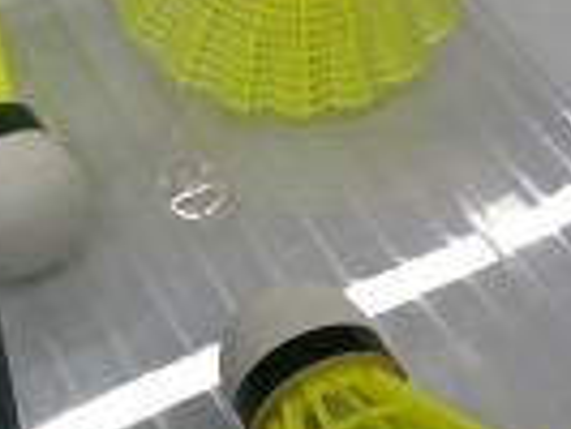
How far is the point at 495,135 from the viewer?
19.3cm

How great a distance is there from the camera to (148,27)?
7.37 inches

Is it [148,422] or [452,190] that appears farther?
[452,190]

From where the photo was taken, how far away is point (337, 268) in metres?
0.178

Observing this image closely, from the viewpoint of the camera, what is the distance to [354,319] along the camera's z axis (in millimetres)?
145

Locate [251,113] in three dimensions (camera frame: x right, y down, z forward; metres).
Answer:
(-0.006, -0.020, 0.199)

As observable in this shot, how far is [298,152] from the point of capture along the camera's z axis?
19.3 centimetres

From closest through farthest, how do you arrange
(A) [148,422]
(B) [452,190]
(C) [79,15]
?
(A) [148,422]
(B) [452,190]
(C) [79,15]

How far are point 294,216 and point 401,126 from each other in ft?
0.102

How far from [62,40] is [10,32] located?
0.036 ft

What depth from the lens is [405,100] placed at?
0.199 m

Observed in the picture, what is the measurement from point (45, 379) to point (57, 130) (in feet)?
0.176

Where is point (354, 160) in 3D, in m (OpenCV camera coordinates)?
(0.014, -0.011, 0.191)

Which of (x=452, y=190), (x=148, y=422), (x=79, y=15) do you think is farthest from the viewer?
(x=79, y=15)

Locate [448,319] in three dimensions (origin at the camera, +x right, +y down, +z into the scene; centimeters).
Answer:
(3.1, 2.0, 17.1)

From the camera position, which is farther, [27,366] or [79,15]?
[79,15]

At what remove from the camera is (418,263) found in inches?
7.00

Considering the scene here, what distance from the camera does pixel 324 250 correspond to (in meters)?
0.180

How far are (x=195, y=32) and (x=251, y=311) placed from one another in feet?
0.211

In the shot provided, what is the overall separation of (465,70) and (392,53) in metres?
0.019

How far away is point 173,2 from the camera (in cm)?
19.0
